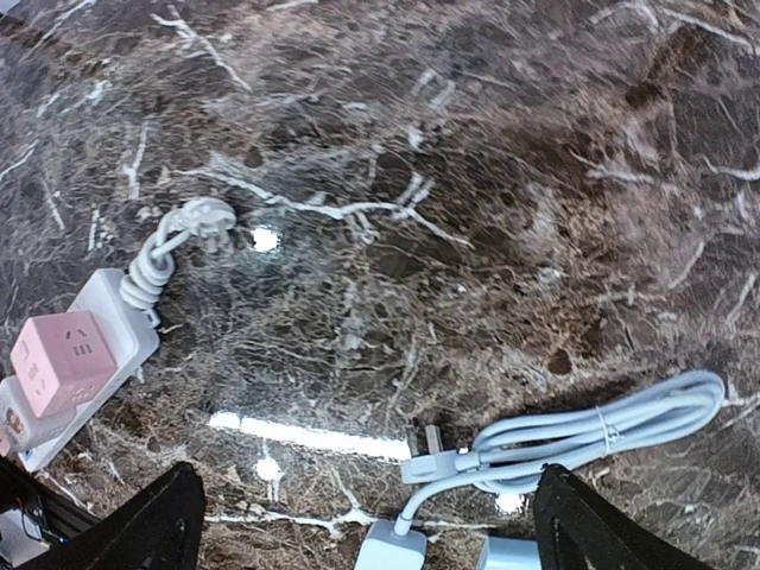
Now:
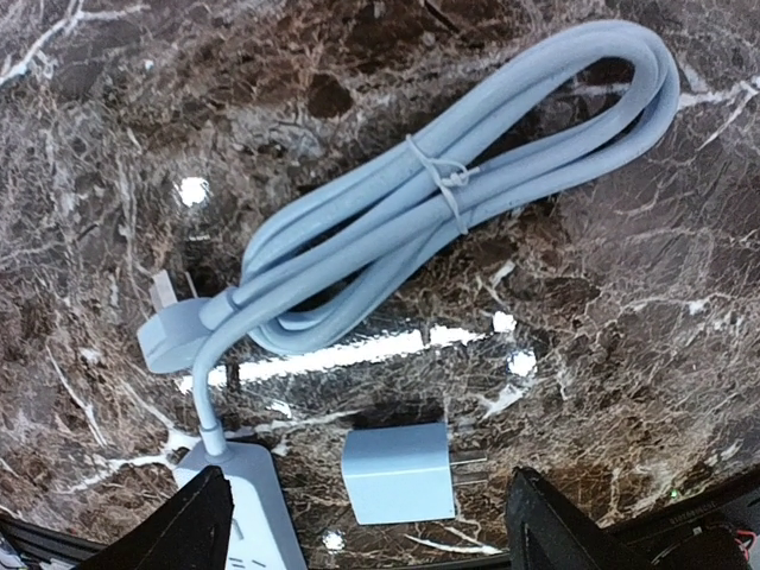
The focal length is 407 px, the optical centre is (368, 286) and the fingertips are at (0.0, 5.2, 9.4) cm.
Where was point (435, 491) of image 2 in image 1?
out of view
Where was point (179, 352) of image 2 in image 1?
[434, 478]
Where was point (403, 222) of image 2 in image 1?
[584, 451]
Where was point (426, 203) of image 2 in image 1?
[596, 444]
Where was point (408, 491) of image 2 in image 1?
out of view
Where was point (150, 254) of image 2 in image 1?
[411, 405]
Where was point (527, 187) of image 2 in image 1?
[637, 442]
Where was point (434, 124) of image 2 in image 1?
[612, 407]
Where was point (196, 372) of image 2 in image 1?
[428, 488]
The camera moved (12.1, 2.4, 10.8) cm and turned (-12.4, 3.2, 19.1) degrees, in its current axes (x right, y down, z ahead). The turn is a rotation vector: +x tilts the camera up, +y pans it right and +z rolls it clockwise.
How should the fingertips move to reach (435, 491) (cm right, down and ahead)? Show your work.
In image 1: out of view, so can't triangulate
Depth by eye ≈ 14.4 cm
Right of the camera ≈ 2.6 cm
Down from the camera ≈ 8.0 cm
Offset = (right, down, depth) − fingertips = (2.6, 8.0, 14.4) − (0.0, 5.2, 9.4) = (2.6, 2.8, 5.0) cm
Would closing now pinch that exact spot? no
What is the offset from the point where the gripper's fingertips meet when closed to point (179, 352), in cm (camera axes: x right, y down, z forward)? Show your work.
In image 1: (434, 478)
Lens distortion: too large to triangulate
Depth by eye ≈ 13.3 cm
Right of the camera ≈ -6.7 cm
Down from the camera ≈ 2.3 cm
Offset = (right, down, depth) − fingertips = (-6.7, 2.3, 13.3) − (0.0, 5.2, 9.4) = (-6.7, -2.9, 3.9) cm
Would closing now pinch that exact spot? no
